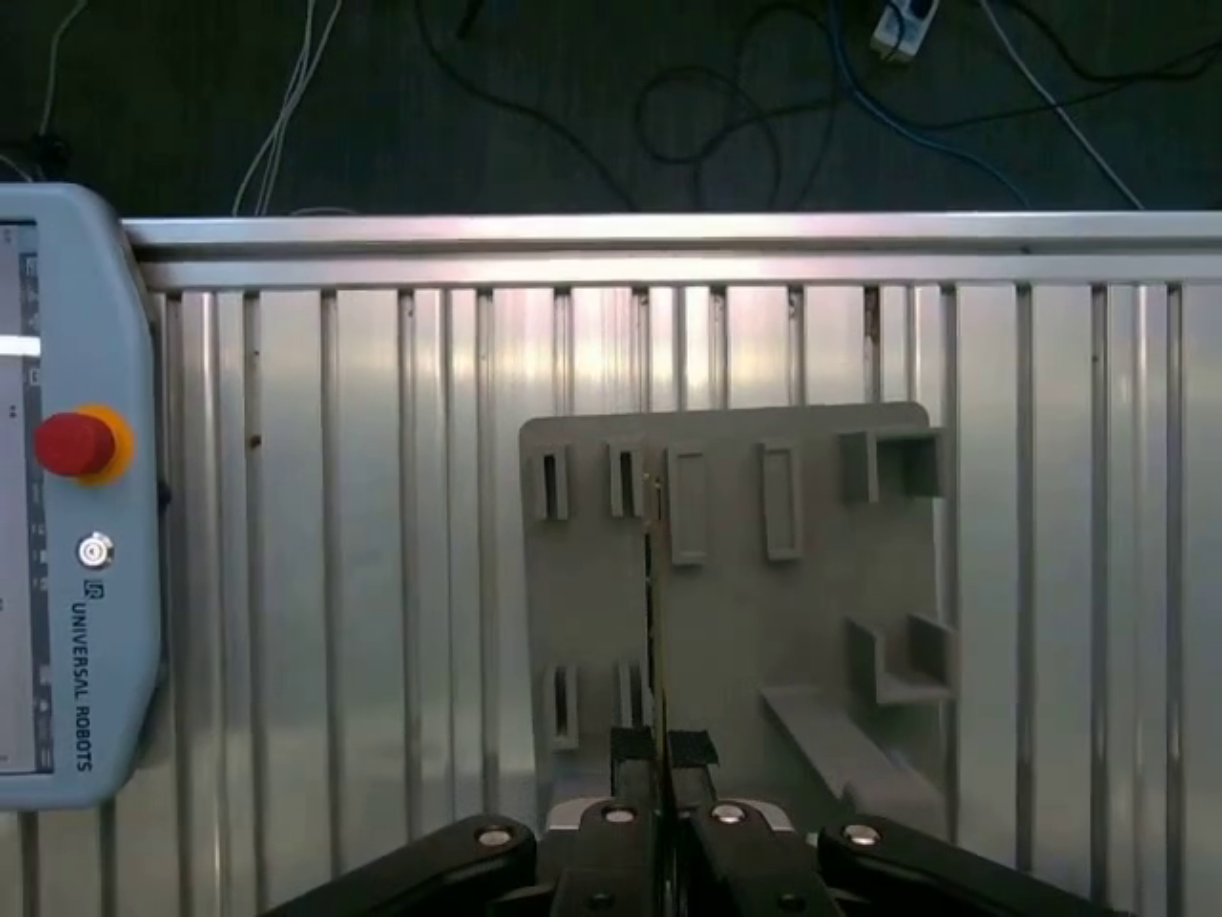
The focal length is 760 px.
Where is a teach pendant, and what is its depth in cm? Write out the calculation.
Position in the image: (67, 499)
Edge pixels: (81, 188), (81, 807)
Apparent size = 807 - 188 = 619 px
Real size ~ 29.1 cm
Depth = focal length * real size / apparent size = 760 * 29.1 / 619 = 35.7 cm
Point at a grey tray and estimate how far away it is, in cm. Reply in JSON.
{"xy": [802, 610], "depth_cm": 38.0}
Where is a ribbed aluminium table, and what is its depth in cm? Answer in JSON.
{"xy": [344, 572], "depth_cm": 38.6}
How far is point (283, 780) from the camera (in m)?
0.39
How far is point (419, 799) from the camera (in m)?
0.39
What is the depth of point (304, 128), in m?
1.21
